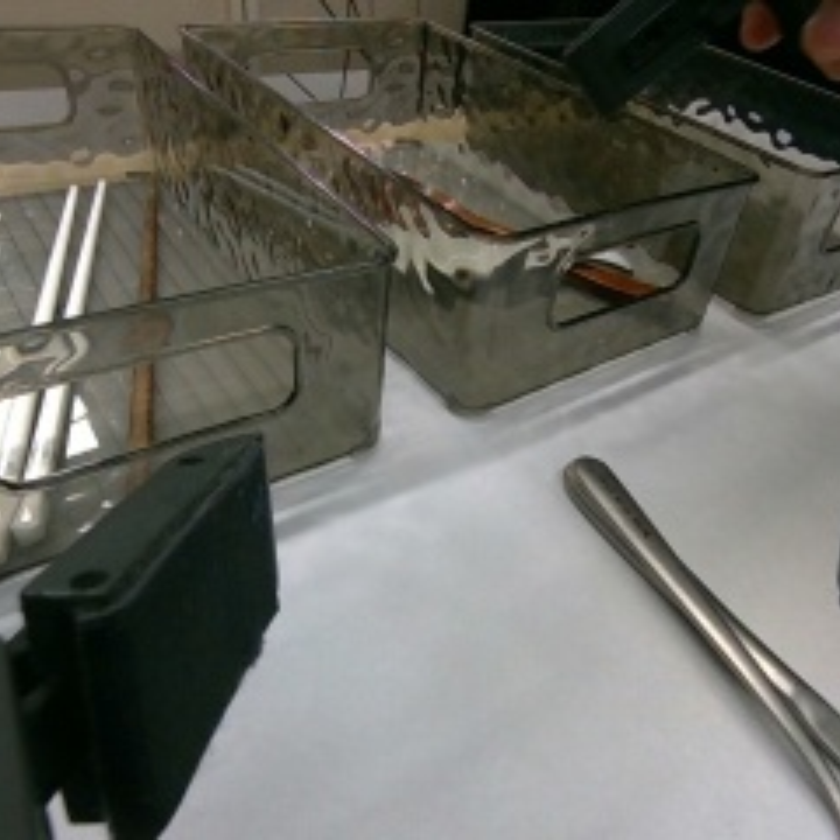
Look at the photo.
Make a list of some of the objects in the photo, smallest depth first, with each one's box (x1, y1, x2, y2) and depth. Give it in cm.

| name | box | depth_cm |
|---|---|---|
| white chopstick | [10, 182, 105, 546] | 25.3 |
| clear gray plastic bin | [186, 21, 752, 413] | 25.4 |
| brown wooden chopstick | [130, 182, 158, 486] | 25.7 |

